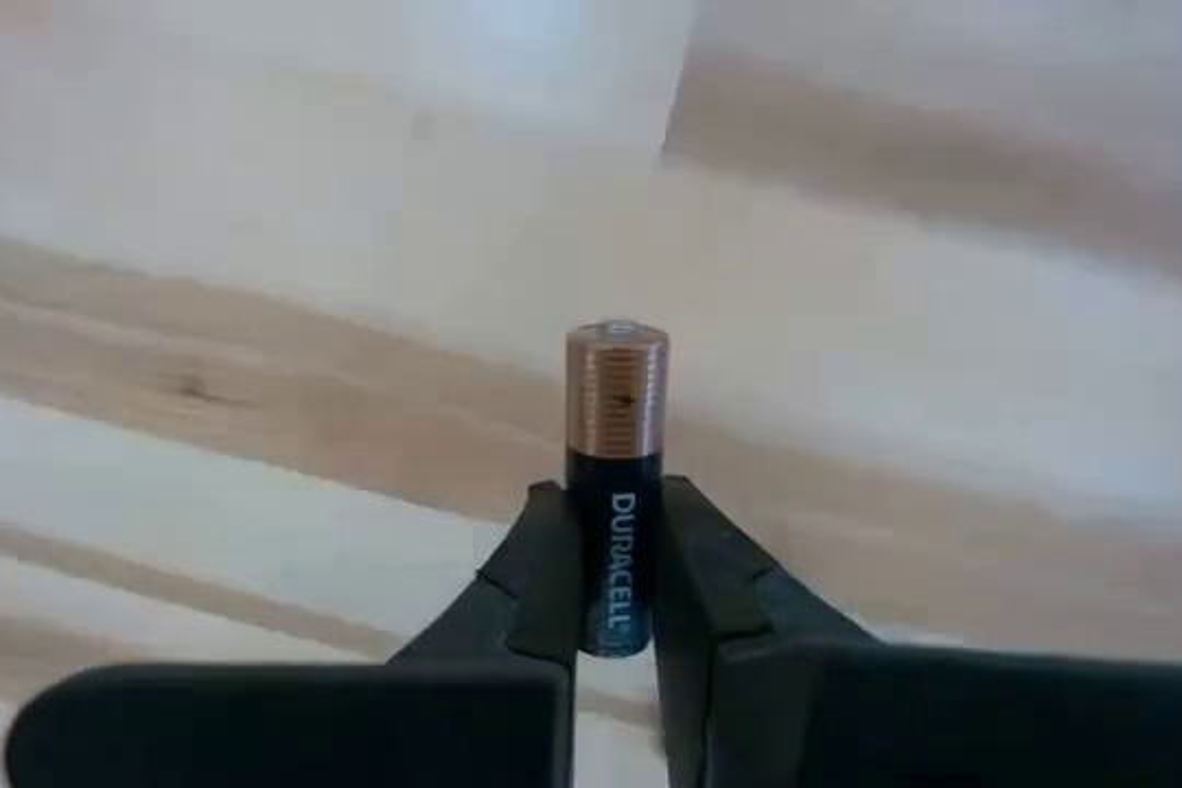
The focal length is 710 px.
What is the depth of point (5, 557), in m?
0.181
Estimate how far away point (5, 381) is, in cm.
17.1
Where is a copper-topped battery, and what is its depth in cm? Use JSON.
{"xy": [618, 349], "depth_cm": 9.2}
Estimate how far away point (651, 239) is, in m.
0.157
